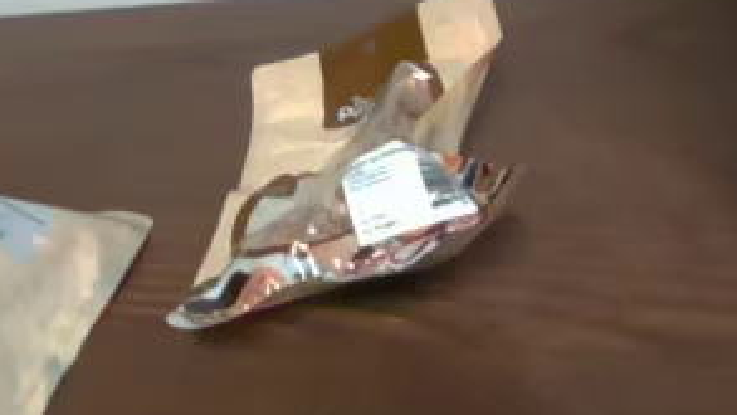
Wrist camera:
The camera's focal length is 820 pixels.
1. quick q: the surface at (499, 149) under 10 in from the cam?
No
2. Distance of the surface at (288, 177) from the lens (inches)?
Depth: 16.9 in.
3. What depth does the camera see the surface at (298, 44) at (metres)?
It's about 0.564 m away.
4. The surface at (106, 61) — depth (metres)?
Looks like 0.582 m.
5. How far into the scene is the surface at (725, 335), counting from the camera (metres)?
0.323 m or so.
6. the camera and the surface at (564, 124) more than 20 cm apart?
Yes
